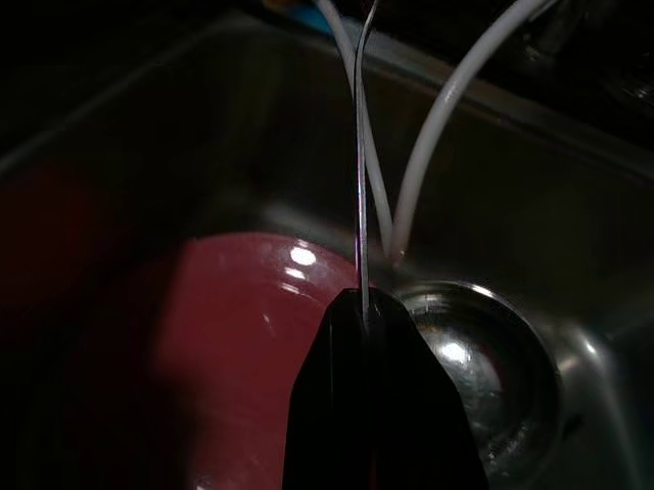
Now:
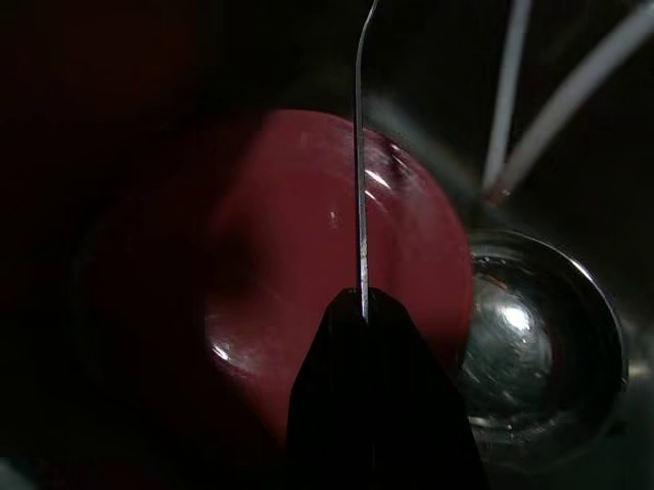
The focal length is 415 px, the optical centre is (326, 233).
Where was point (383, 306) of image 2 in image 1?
on the gripper
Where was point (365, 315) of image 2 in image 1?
on the gripper
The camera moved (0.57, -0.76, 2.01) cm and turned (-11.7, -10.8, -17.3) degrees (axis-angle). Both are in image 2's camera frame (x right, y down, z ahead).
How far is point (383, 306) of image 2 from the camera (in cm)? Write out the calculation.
Same point in image 1: it moves with the camera, so can't triangulate
Depth: about 9.3 cm
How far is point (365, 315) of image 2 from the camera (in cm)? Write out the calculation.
Same point in image 1: it moves with the camera, so can't triangulate
Depth: about 9.0 cm
